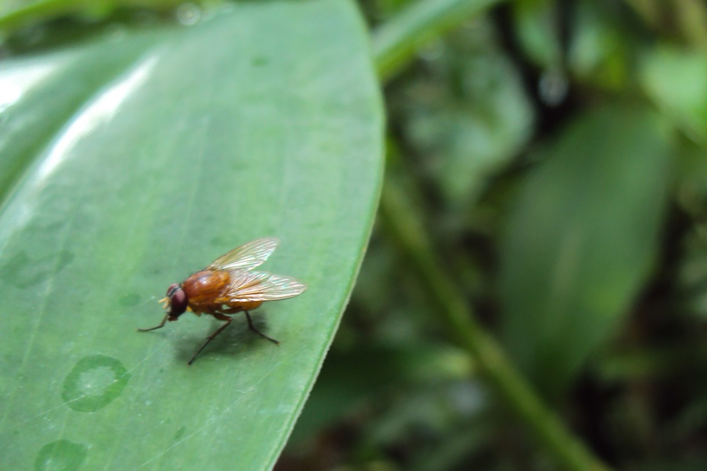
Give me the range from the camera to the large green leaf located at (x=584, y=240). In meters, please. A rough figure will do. About 0.17 meters
